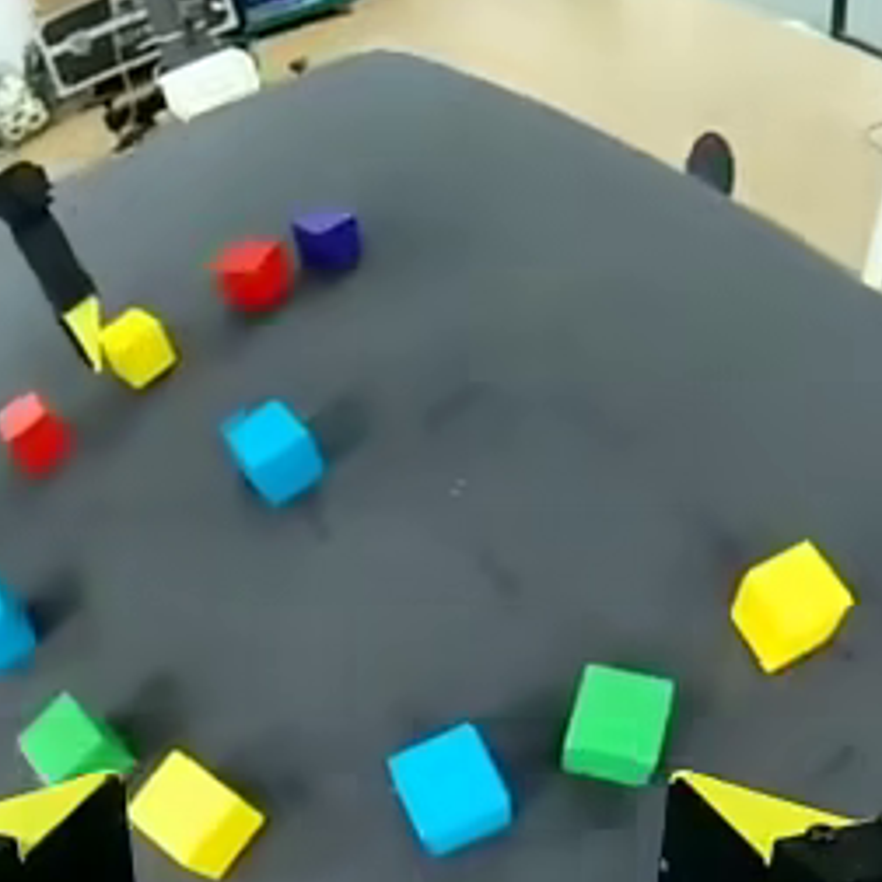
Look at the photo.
(1) Based on this photo, what's the distance between the green cube at (621, 715) and the blue cube at (449, 785) (millimeters)?
Solution: 58 millimeters.
(2) width of the blue cube at (449, 785) (millimeters)?
Solution: 29 millimeters.
(3) How far does the green cube at (621, 715) lie from the point of view of this shot (millimeters)?
Solution: 222 millimeters.
